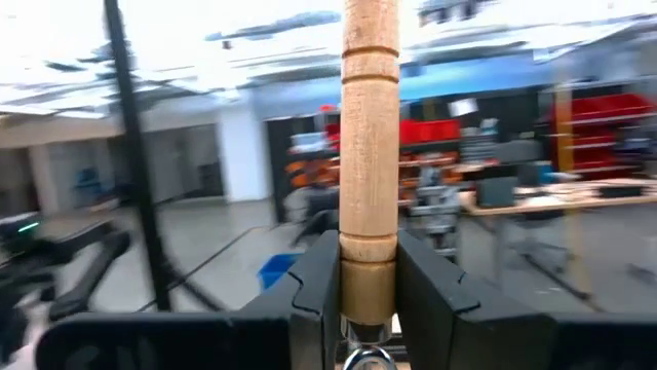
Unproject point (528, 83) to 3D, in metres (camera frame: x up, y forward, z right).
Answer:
(1.396, 4.458, 2.693)

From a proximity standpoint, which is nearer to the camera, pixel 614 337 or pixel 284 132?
pixel 614 337

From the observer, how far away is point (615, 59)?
14.070 ft

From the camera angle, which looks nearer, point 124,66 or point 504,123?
point 124,66

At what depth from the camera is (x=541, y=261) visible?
9.874 ft

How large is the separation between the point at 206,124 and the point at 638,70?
608.7 centimetres

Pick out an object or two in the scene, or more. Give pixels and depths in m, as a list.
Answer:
- turned wooden handle (368, 134): 0.087 m

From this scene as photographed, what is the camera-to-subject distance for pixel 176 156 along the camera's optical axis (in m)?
5.277

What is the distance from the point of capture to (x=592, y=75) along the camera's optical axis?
14.197 ft

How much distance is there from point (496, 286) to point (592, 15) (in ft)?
12.295

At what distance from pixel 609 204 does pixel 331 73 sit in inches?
154.47

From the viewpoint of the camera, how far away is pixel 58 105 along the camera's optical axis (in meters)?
4.377

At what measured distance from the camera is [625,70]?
4272mm

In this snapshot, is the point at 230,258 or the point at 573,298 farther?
the point at 230,258

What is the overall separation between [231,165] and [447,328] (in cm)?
557.8

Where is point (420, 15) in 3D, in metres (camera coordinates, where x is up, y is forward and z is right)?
(2.014, 3.884, 1.067)

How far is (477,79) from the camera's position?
177.92 inches

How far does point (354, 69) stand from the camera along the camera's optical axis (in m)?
0.088
